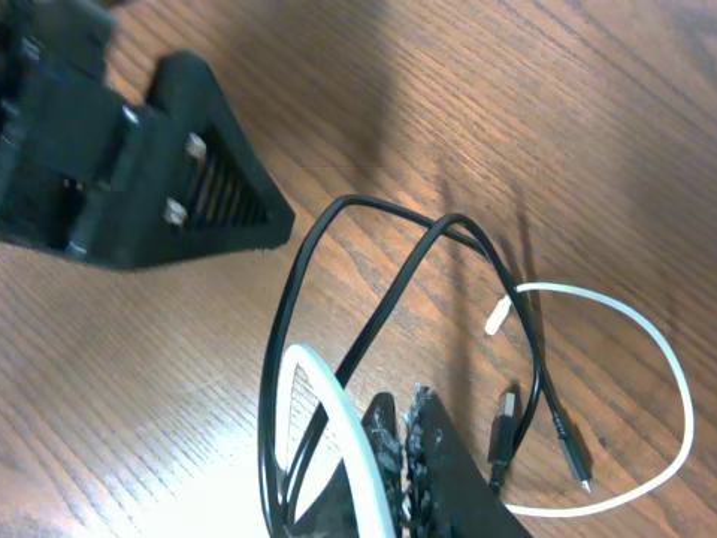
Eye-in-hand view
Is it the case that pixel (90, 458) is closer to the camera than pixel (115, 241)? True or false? false
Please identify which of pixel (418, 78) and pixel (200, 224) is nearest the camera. pixel (200, 224)
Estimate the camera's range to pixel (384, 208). 27.4 cm
